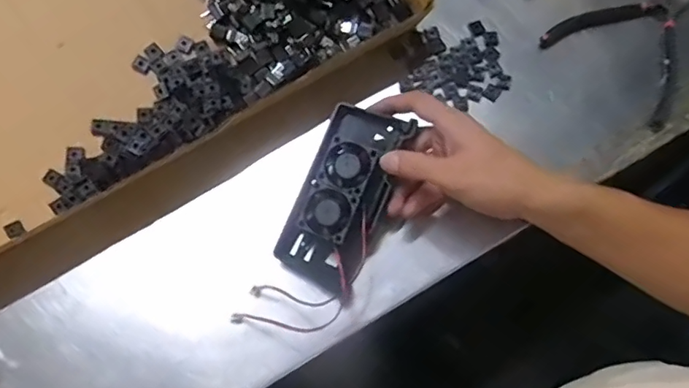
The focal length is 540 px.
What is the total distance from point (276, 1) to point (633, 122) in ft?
1.083

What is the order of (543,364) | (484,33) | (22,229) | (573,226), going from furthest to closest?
(543,364) > (484,33) > (22,229) > (573,226)

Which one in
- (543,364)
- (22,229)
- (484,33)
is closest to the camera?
(22,229)

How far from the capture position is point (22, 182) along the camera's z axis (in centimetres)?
45.9

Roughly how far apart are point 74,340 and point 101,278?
5.4cm

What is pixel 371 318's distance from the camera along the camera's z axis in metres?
0.445

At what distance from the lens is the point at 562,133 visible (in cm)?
47.0

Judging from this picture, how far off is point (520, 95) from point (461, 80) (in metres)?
0.054

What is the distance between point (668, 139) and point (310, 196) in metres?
0.317

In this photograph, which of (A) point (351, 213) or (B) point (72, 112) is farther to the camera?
(B) point (72, 112)

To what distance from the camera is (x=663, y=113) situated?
46.9cm

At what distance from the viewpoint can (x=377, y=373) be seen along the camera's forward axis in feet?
2.085

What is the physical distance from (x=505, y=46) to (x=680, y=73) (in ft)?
0.504

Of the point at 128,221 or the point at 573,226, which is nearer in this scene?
the point at 573,226

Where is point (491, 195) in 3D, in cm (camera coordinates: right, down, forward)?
(10.9, 0.1, 39.8)

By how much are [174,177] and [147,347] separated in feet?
0.469

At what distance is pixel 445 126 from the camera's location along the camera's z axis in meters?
0.409

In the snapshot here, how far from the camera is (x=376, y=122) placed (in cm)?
44.5

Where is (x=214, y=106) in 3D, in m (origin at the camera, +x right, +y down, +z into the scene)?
(-0.114, -0.077, 0.475)

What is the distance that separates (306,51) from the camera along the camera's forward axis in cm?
46.7

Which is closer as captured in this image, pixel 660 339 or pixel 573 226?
pixel 573 226

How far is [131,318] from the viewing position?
43.7cm

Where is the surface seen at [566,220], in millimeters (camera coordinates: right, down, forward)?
(168, 20, 406)
